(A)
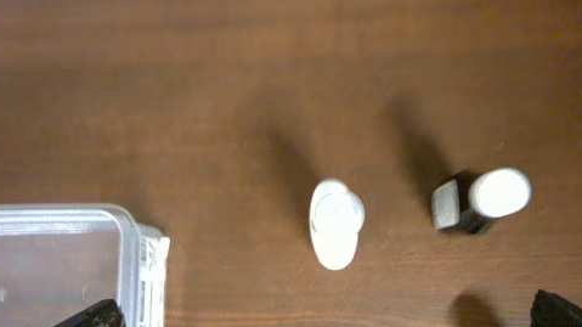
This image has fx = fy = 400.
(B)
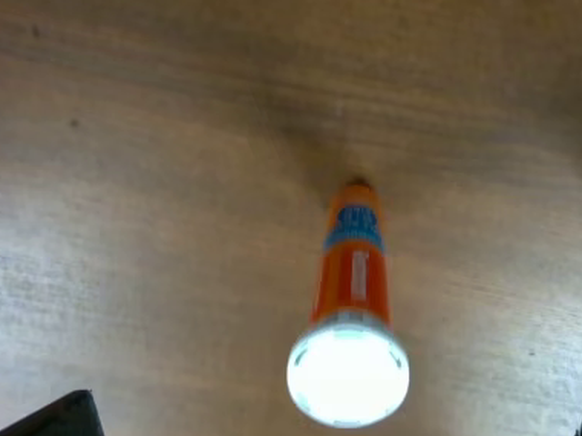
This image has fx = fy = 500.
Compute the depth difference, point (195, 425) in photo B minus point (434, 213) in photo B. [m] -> 0.077
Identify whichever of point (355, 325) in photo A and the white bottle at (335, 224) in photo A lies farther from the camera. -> point (355, 325) in photo A
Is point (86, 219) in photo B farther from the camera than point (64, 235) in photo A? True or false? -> false
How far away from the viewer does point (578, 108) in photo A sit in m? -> 0.368
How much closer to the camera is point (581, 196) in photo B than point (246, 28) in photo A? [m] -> 0.164
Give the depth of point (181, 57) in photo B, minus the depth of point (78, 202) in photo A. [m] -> -0.129
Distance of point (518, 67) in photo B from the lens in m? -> 0.225
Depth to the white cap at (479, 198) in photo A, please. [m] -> 0.256
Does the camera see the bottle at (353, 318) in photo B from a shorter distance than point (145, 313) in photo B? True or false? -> true
